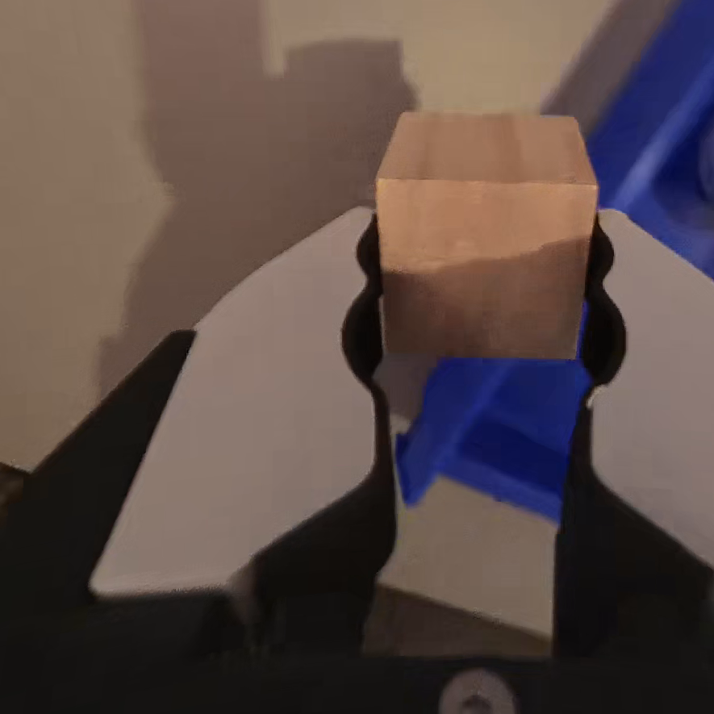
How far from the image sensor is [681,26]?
251mm

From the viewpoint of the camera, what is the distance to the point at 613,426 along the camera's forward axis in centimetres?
7.6

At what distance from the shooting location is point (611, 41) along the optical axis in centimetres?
27.7

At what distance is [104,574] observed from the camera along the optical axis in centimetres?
7.1

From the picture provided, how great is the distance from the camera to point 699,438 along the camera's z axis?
0.239 feet

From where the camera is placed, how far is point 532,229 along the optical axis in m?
0.111

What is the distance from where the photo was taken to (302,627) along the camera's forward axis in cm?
6.3

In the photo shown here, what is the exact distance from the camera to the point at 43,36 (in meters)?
0.291

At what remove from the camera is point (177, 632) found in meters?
0.066
